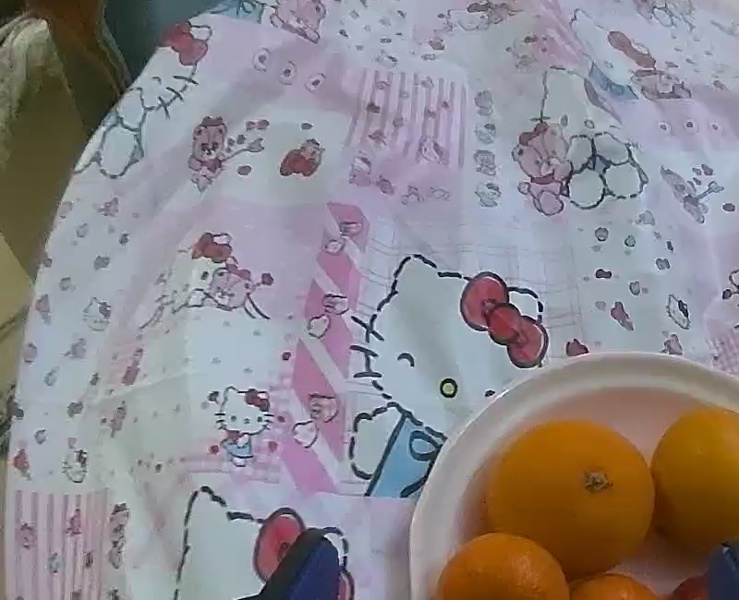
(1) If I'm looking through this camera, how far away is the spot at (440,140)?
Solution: It's roughly 37.4 centimetres from the lens.
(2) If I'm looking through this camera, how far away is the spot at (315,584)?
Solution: It's roughly 10.5 centimetres from the lens.
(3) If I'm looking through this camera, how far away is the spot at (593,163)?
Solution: It's roughly 33.4 centimetres from the lens.
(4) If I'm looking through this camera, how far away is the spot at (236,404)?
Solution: It's roughly 24.0 centimetres from the lens.
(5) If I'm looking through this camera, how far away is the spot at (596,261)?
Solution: It's roughly 29.2 centimetres from the lens.
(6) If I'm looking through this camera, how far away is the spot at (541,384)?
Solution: It's roughly 23.7 centimetres from the lens.
